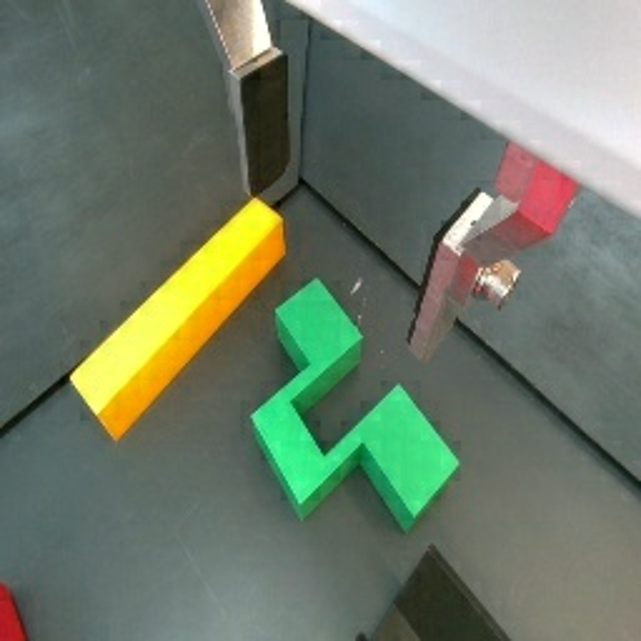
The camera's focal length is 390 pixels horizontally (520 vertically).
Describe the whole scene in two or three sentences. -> A long yellow bar and a green zigzag-shaped block lie on a dark grey surface with dark panels rising behind them. Parts of a gripper reach in from the edges, including a dark-padded finger at the top and a reddish piece with a metal screw on the right. A bit of something red shows in the bottom left corner.
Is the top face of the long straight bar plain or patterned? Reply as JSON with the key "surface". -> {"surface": "plain"}
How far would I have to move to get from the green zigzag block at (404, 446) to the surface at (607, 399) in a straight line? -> 0.159 m
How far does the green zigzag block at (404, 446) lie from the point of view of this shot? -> 0.274 m
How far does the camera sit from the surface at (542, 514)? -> 0.282 m
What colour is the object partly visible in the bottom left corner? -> Red.
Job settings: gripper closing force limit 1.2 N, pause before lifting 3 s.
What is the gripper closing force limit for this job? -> 1.2 N.
